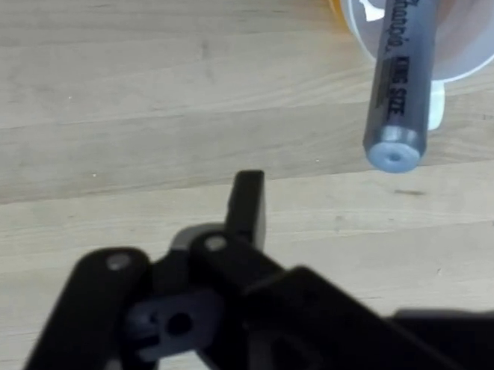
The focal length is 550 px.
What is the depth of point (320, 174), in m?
0.317
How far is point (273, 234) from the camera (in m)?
0.325
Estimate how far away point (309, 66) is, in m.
0.294
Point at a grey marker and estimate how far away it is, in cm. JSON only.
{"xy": [395, 131], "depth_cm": 17.3}
